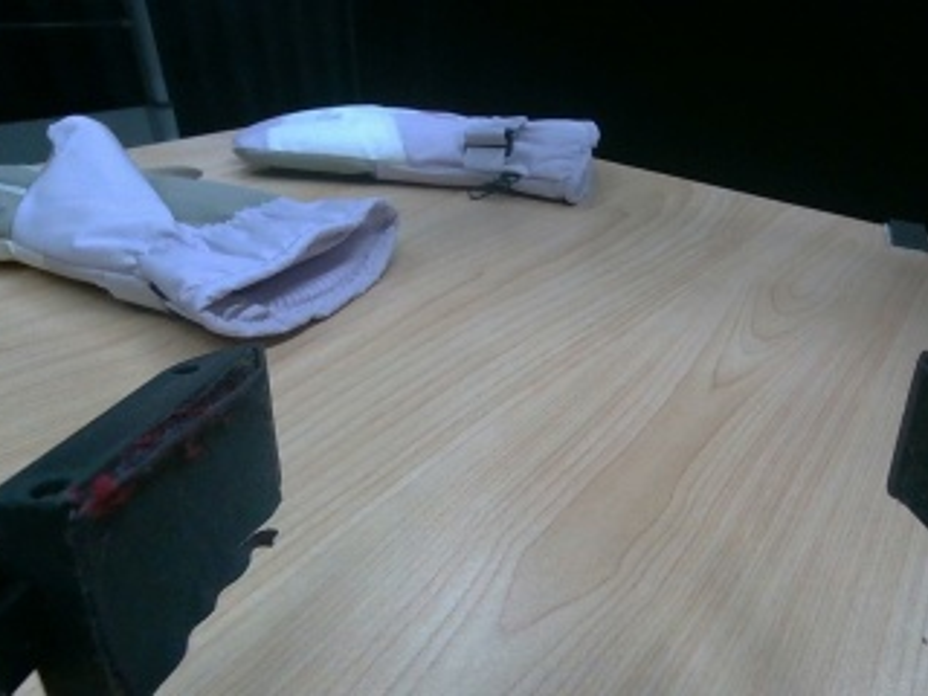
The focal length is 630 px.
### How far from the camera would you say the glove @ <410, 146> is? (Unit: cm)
It's roughly 40.7 cm from the lens.

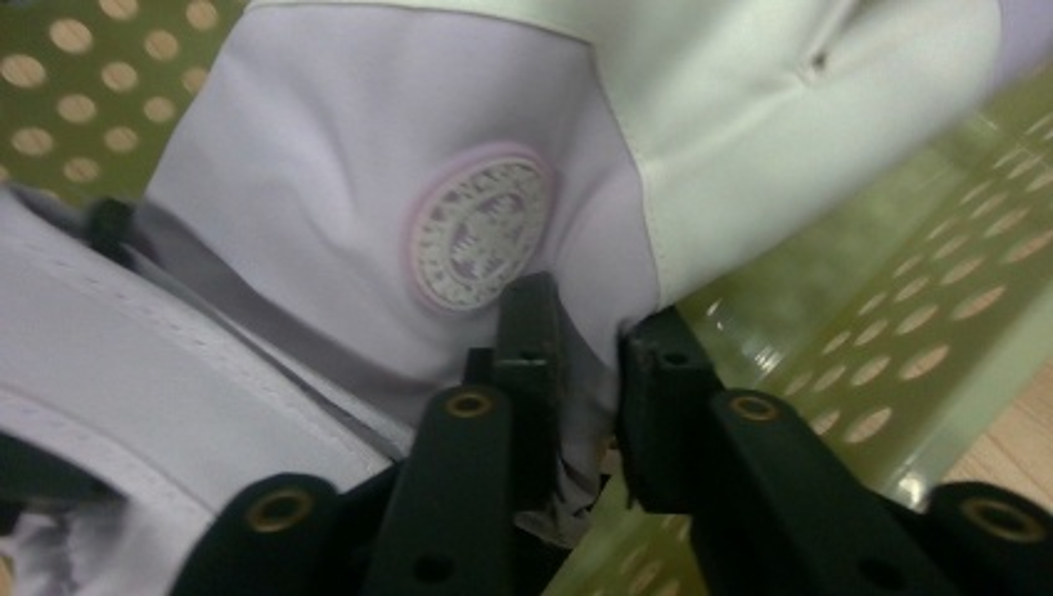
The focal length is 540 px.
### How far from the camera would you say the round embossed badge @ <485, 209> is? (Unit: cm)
It's roughly 9.5 cm from the lens.

